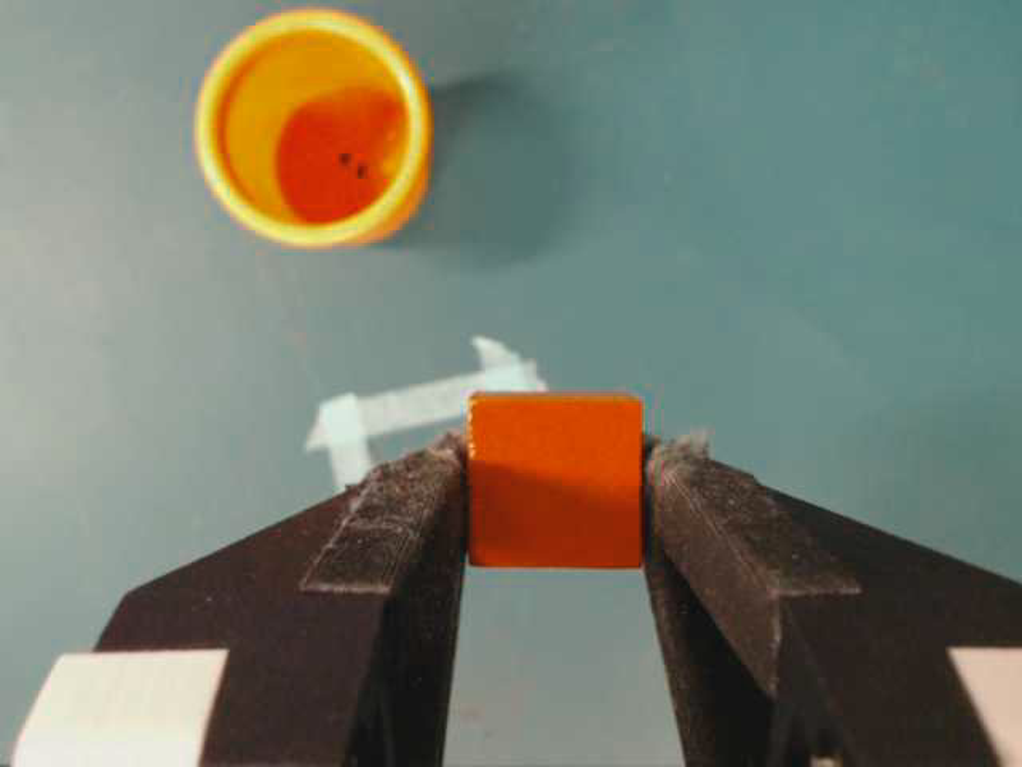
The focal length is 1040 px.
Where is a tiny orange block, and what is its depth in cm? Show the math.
Location: (554, 459)
Endpoints: (554, 393), (554, 566)
Size in pixels = 566 - 393 = 173 px
True size: about 2.2 cm
Depth = focal length * true size / size in pixels = 1040 * 2.2 / 173 = 13.2 cm
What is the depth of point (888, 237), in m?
0.272
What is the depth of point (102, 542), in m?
0.285
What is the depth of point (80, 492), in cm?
28.5
